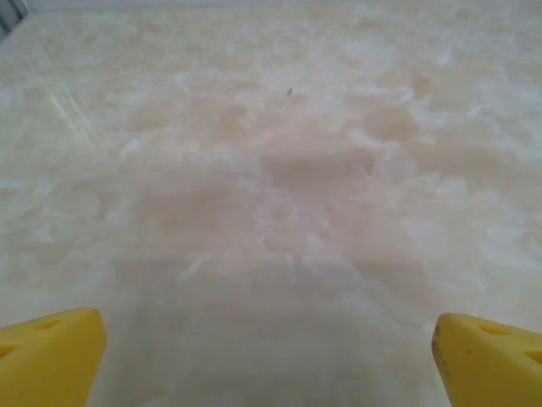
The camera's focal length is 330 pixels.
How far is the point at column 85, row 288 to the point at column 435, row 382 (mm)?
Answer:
~166 mm
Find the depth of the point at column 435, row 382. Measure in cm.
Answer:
~13.4 cm
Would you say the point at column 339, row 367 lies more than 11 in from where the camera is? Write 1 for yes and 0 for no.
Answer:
0
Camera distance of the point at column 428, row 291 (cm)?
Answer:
~15.7 cm
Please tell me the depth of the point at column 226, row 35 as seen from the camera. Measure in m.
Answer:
~0.316 m
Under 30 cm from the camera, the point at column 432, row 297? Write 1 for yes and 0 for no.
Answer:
1
